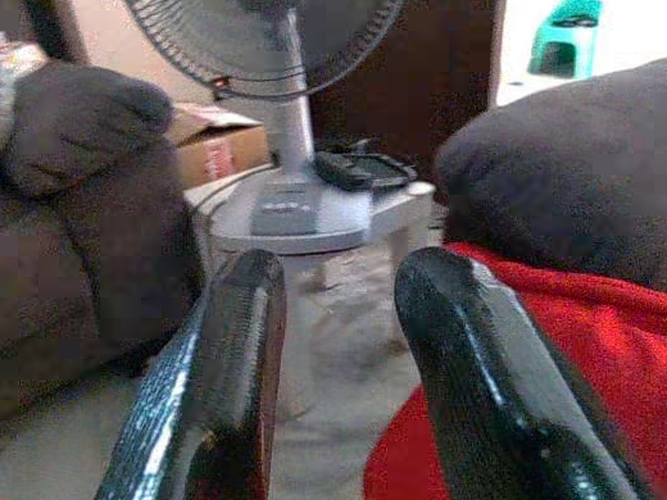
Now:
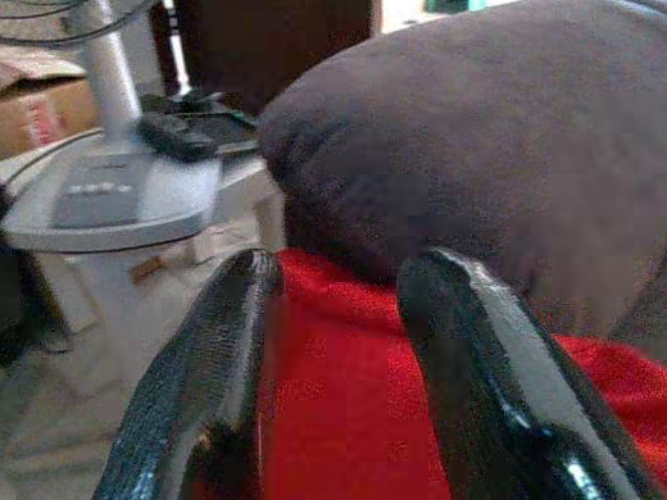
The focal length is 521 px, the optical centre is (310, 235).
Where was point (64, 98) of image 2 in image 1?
[239, 142]
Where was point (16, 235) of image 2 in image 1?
[224, 239]
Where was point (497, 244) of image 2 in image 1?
[630, 234]
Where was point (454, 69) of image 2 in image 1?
[594, 117]
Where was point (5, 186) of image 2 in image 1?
[198, 207]
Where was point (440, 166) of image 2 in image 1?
[587, 180]
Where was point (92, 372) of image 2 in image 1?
hidden
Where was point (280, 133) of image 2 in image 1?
[461, 160]
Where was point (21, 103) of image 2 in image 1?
[206, 145]
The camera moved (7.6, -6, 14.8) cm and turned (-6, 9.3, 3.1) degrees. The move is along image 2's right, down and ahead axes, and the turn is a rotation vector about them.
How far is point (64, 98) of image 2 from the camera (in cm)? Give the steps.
Same point in image 1: (239, 142)
Lens distortion: small
Corrected for the turn = (239, 142) rotated by (6, -9.3, -3.1) degrees = (140, 86)
Parallax in x = 140 - 64 = 76 px
Pixels from centre = 140 - 310 = -170 px
Depth = (focal length * move right - pixels from centre * move ahead) / parallax = (521 * 7.6 - (-170) * 14.8) / 76 = (3959.6 - (-2516)) / 76 = 6475.6 / 76 = 85.2 cm
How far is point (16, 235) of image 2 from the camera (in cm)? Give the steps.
Same point in image 1: (224, 239)
Lens distortion: small
Corrected for the turn = (224, 239) rotated by (6, -9.3, -3.1) degrees = (132, 190)
Parallax in x = 132 - 16 = 116 px
Pixels from centre = 132 - 310 = -178 px
Depth = (focal length * move right - pixels from centre * move ahead) / parallax = (521 * 7.6 - (-178) * 14.8) / 116 = (3959.6 - (-2634.4)) / 116 = 6594 / 116 = 56.8 cm
